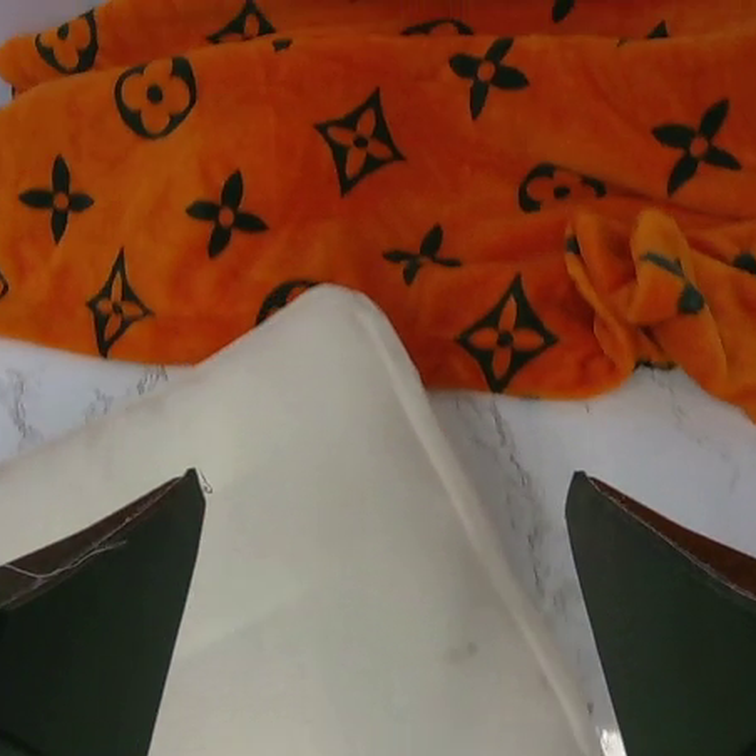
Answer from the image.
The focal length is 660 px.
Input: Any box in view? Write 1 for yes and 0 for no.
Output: 0
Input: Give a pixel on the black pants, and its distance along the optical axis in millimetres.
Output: I can't see the black pants here.
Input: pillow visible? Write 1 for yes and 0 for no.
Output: 1
